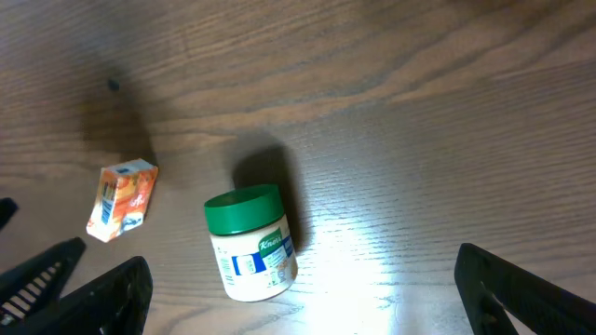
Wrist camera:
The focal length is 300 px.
How much does the wrist need to advance for the fingertips to be even with the jar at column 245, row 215, in centimetres? -> 12.2 centimeters
Along the gripper's forward direction, how far do the fingertips have left to the box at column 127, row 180, in centimetres? -> 17.7 centimeters
Looking at the gripper, is the jar off to its left or its right? -> Left
Tell me the sideways offset of the box relative to the end effector. I need it in centimetres. -> Left: 15.8 centimeters
